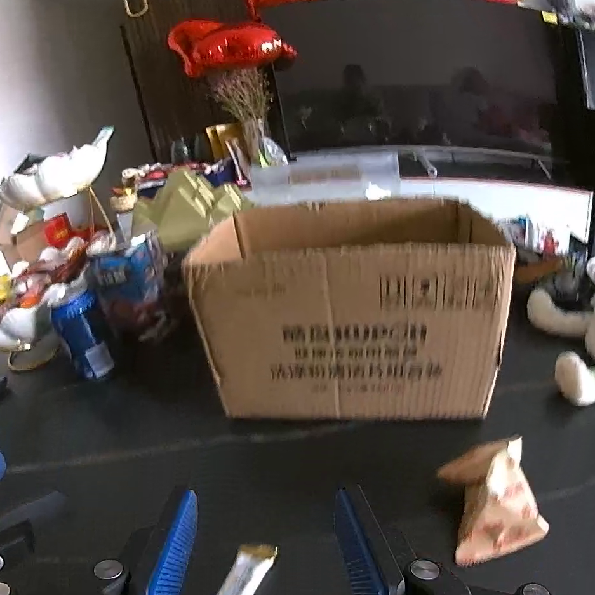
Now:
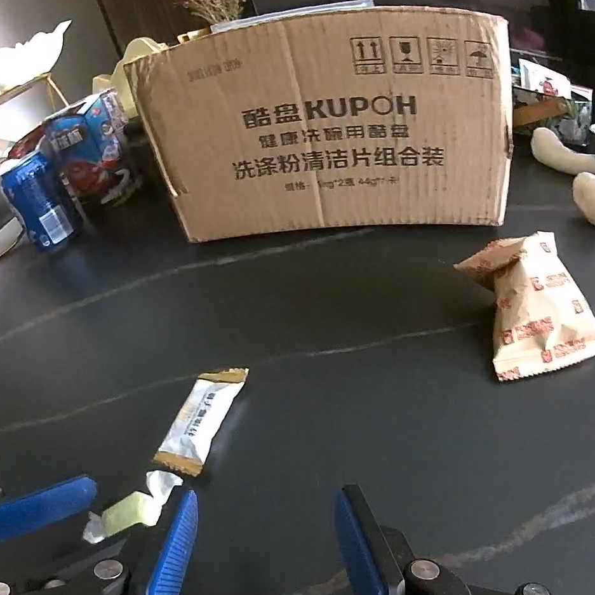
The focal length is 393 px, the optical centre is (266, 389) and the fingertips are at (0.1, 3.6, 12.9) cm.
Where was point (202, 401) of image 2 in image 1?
[244, 573]
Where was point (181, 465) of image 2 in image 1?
out of view
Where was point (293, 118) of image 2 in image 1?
[324, 338]
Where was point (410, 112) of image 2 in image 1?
[421, 338]
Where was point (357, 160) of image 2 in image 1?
[372, 373]
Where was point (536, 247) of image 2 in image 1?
[502, 463]
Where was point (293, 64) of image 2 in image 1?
[329, 295]
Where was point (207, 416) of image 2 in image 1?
[248, 585]
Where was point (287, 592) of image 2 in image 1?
out of view
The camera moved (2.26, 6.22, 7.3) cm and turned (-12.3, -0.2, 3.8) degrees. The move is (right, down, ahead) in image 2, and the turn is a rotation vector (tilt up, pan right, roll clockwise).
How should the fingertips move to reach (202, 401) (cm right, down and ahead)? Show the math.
Same point in image 1: (244, 573)
Lens distortion: too large to triangulate
Estimated depth ≈ 18.0 cm
Right of the camera = (x - centre x) * depth / focal length = (202 - 266) * 18.0 / 393 = -2.9 cm
Down from the camera = (y - centre y) * depth / focal length = (401 - 389) * 18.0 / 393 = 0.5 cm
From the fingertips = (right, down, depth) - fingertips = (-2.9, 0.5, 18.0) - (0.1, 3.6, 12.9) = (-3.0, -3.1, 5.1) cm
If I closed now, would that point be between the fingertips? no
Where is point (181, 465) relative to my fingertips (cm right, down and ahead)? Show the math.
Same point in image 1: out of view, so can't triangulate
Estimated depth ≈ 16.5 cm
Right of the camera = (x - centre x) * depth / focal length = (181 - 266) * 16.5 / 393 = -3.6 cm
Down from the camera = (y - centre y) * depth / focal length = (465 - 389) * 16.5 / 393 = 3.2 cm
From the fingertips = (right, down, depth) - fingertips = (-3.6, 3.2, 16.5) - (0.1, 3.6, 12.9) = (-3.7, -0.4, 3.6) cm
If I closed now, would that point be between the fingertips? no
